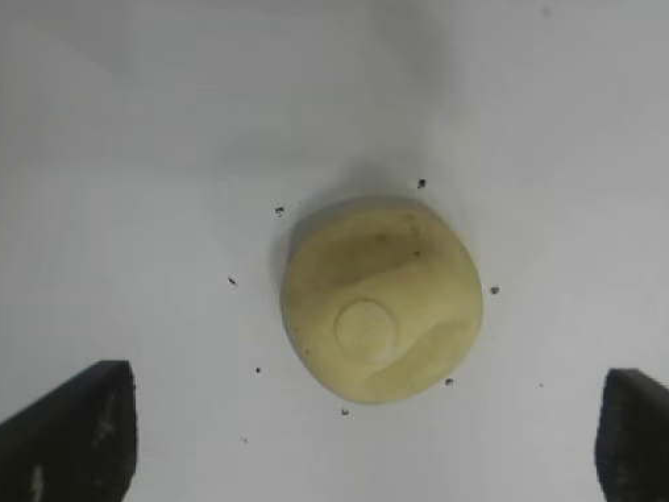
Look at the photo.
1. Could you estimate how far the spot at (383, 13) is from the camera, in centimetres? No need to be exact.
About 17 centimetres.
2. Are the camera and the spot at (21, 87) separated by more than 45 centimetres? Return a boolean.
false
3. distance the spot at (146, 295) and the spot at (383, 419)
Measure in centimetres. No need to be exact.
Roughly 8 centimetres in a straight line.
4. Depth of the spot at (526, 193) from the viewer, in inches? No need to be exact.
About 7 inches from the camera.
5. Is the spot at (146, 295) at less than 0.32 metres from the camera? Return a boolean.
true
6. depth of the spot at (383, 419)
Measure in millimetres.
198 millimetres.
